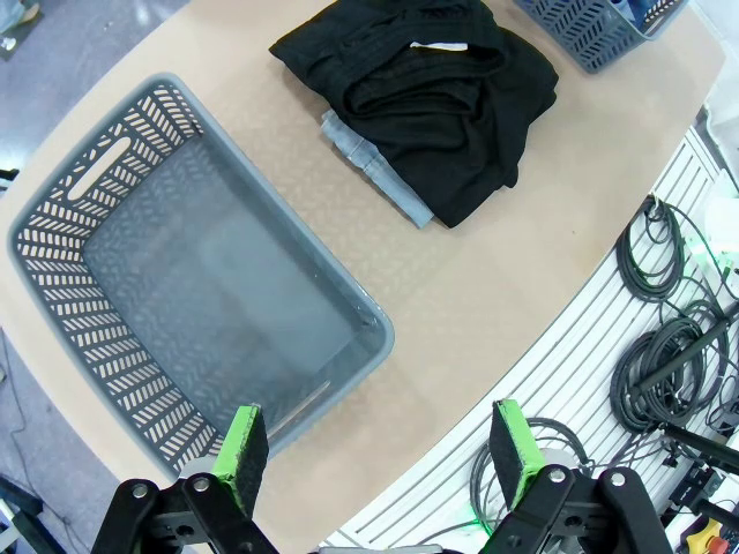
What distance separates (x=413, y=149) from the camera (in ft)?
1.29

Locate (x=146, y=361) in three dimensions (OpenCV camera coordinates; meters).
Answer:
(-0.229, 0.086, 0.386)

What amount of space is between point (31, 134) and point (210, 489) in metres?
1.84

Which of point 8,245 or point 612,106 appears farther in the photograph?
point 612,106

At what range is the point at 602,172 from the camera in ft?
1.50

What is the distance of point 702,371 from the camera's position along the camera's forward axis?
0.59m

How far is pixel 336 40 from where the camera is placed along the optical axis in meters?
0.37

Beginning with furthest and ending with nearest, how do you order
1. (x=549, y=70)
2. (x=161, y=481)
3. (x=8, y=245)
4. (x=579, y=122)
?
1. (x=579, y=122)
2. (x=161, y=481)
3. (x=549, y=70)
4. (x=8, y=245)

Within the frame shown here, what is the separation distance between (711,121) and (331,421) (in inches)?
37.43

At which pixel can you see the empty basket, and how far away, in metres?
[69, 221], 0.348 metres

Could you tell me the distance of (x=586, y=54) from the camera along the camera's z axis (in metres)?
0.43

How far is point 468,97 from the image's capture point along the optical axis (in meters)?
0.36

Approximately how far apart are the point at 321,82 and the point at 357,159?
86mm

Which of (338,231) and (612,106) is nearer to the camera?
(338,231)

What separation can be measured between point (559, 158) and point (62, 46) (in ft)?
6.26

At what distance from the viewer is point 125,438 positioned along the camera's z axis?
401 mm

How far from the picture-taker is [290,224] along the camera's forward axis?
0.32 m

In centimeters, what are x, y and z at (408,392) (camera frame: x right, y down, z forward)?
(4.4, 12.1, 43.0)
